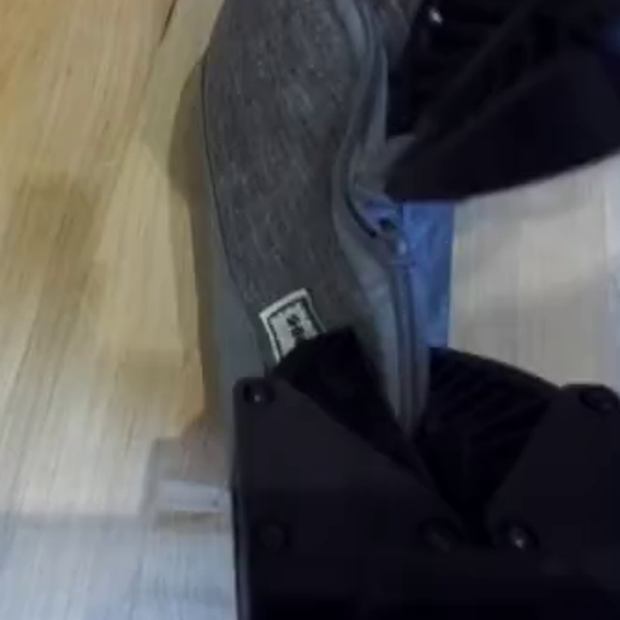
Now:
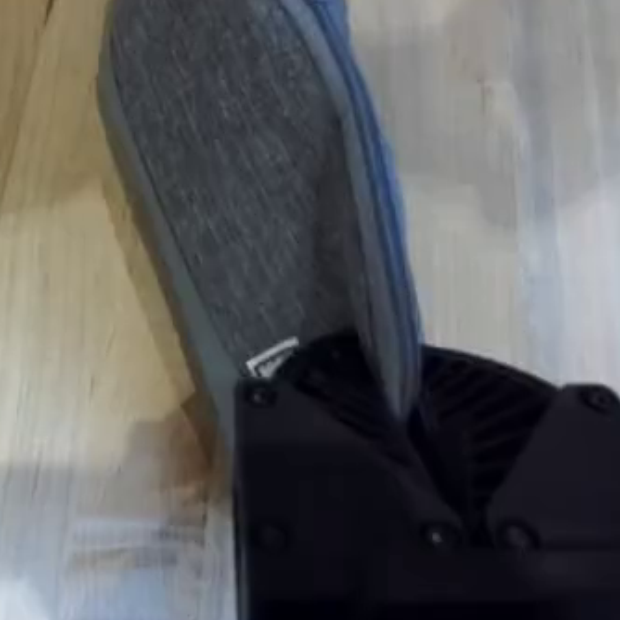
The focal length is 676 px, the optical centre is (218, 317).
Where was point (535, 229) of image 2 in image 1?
out of view
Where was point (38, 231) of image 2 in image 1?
[144, 218]
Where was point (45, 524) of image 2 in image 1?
[134, 482]
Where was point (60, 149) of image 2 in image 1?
[168, 148]
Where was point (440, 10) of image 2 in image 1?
hidden
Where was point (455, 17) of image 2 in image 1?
hidden
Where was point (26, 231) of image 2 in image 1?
[134, 218]
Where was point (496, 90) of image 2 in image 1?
hidden
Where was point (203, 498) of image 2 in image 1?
hidden
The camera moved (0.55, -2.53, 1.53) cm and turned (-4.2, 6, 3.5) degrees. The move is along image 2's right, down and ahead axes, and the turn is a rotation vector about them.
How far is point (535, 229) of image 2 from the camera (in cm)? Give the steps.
Match in image 1: out of view, so can't triangulate
Estimated depth ≈ 32.8 cm
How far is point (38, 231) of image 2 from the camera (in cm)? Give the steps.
Match in image 1: (144, 218)
Lens distortion: small
Without the rotation = (144, 218) rotated by (4.2, -6, -3.5) degrees = (62, 172)
Shift in y = 172 - 231 = -59 px
Pixels from centre = 172 - 317 = -145 px
Depth = (focal length · move down - pixels from centre · move ahead) / shift = (676 · (-2.53) - (-145) · 1.53) / (-59) = (-1710.28 - (-221.85)) / (-59) = -1488.43 / (-59) = 25.2 cm
